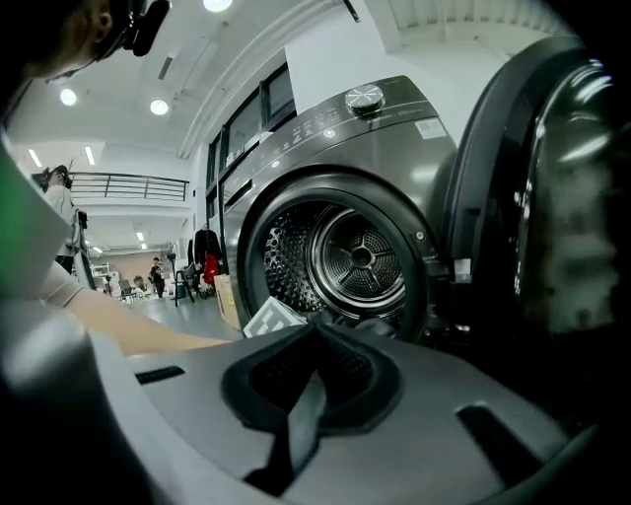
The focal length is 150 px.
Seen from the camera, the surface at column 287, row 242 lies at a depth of 67.1cm.
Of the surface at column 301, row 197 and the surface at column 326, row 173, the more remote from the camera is the surface at column 301, row 197.
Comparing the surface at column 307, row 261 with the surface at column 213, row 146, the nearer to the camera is the surface at column 307, row 261.
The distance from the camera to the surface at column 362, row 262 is 67.9cm.
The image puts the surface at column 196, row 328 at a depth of 119.8cm.
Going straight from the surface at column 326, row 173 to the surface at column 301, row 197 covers 6.8cm.
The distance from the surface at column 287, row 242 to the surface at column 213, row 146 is 524.3cm.
